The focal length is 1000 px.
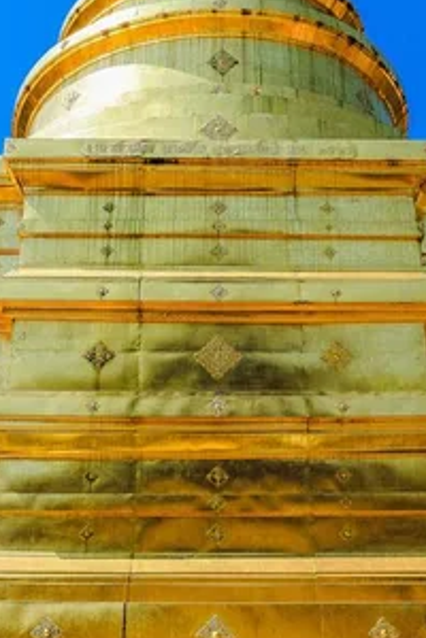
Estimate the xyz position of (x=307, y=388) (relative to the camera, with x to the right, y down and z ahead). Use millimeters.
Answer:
(916, 658, 9765)

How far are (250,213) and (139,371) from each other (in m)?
2.21

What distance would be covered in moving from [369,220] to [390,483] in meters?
2.92

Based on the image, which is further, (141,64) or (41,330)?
(141,64)

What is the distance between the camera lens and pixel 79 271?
10.3 metres

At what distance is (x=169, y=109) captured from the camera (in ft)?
40.9

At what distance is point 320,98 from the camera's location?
1302 cm

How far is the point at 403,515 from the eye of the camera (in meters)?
9.23

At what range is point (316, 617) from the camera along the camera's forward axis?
8.49m

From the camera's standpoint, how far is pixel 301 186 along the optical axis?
35.7 feet

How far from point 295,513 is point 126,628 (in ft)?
5.92

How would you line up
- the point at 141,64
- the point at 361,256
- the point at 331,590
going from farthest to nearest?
1. the point at 141,64
2. the point at 361,256
3. the point at 331,590

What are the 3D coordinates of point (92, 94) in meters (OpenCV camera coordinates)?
(-1.64, -3.05, 13.34)

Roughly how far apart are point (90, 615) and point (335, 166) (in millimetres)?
5234

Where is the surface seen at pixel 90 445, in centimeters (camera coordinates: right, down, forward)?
(-113, 116, 940)

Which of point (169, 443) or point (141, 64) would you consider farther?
point (141, 64)

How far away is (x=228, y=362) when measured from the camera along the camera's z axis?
9.86 metres

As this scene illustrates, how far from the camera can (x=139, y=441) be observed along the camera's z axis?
9.39 metres

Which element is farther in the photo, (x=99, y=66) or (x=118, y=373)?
(x=99, y=66)

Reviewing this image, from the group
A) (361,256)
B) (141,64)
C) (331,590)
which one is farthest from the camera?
(141,64)

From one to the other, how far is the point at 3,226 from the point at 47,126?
284 cm

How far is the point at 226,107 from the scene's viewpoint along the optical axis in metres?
12.5

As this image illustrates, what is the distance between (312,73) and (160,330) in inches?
204
